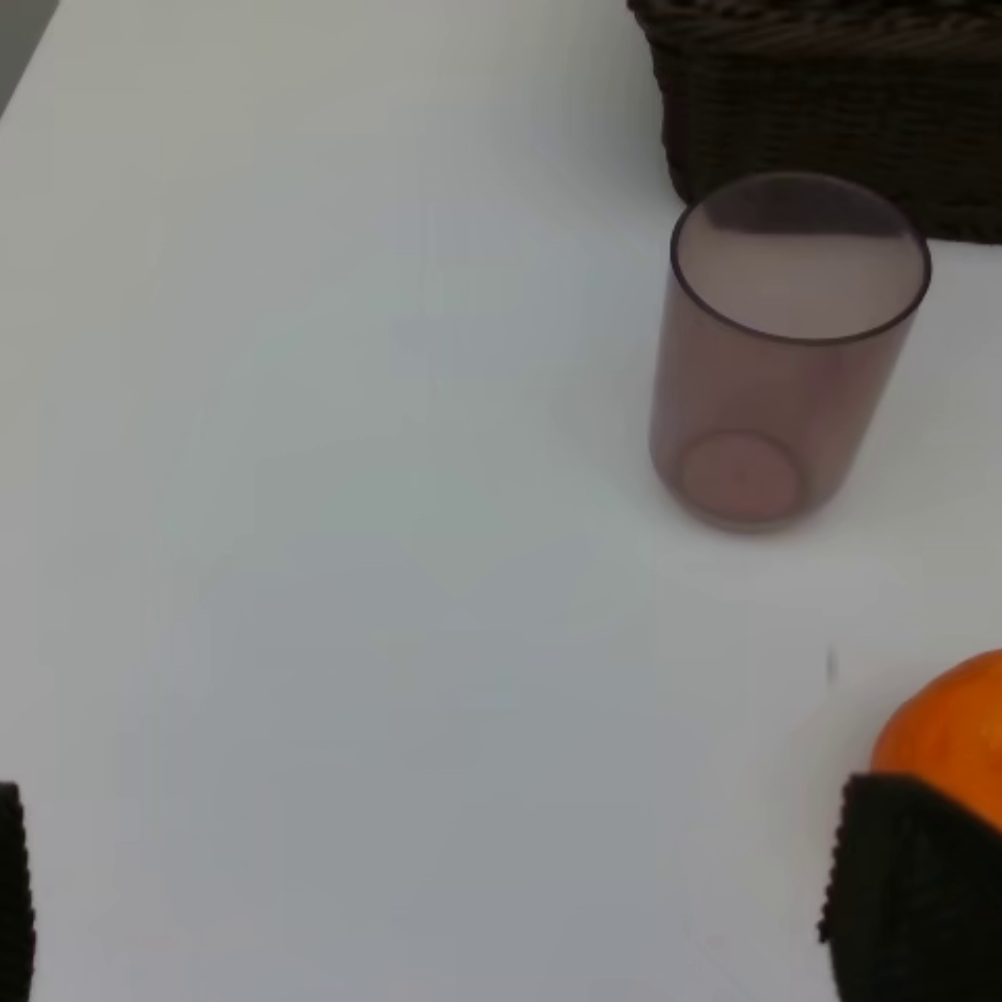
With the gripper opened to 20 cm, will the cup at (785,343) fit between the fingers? Yes
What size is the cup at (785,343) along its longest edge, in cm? Around 11.2 cm, longest side.
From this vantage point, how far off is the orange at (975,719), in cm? It's about 32.2 cm away.
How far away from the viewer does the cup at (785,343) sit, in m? Roughly 0.337 m from the viewpoint.
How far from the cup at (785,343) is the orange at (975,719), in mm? Best guess: 107 mm.
